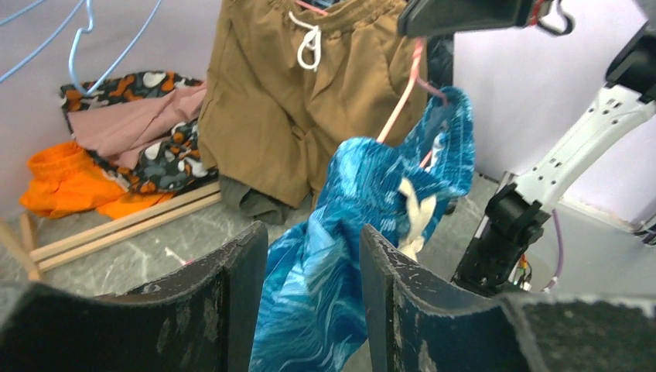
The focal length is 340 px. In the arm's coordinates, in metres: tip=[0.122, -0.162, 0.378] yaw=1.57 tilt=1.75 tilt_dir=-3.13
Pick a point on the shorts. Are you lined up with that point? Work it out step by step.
Shorts: pixel (372, 178)
Going straight down, the gripper lands at: (306, 290)
Error right in the image ≈ 0.036 m
Error up in the image ≈ 0.063 m
Image right, in the arm's axes = (cos(yaw), sin(yaw)) = (cos(1.57), sin(1.57)) = (0.001, 1.000)
Image up, in the arm's axes = (-sin(yaw), cos(yaw)) = (-1.000, 0.001)
Move = error right × image right + error up × image up = 0.036 × (0.001, 1.000) + 0.063 × (-1.000, 0.001) = (-0.063, 0.036) m
New position = tip + move = (0.122, -0.162) + (-0.063, 0.036) = (0.059, -0.126) m
Distance to move = √((-0.063)² + 0.036²) = 0.073 m
Lined up (within 0.02 m)? 0.073 ≥ 0.02, so no
